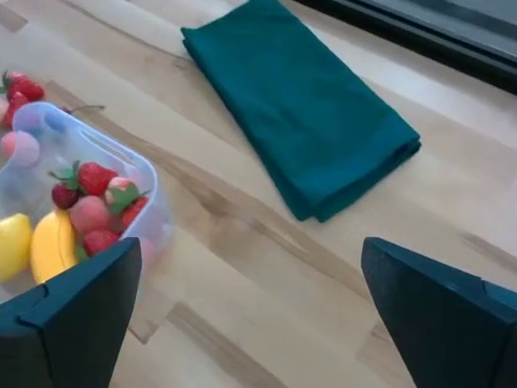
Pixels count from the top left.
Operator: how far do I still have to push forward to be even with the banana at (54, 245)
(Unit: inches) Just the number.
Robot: 5.6
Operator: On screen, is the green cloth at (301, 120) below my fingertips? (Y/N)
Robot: N
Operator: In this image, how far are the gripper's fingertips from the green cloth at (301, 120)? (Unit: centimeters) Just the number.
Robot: 23.3
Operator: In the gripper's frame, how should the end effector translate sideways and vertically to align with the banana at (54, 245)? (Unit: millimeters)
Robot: left 146, then down 76
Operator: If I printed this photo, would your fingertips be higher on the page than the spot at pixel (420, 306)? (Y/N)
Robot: Y
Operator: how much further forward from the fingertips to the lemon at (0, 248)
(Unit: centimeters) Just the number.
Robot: 14.2
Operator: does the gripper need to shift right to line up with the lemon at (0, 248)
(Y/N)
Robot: N
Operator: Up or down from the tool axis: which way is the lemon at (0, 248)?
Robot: down
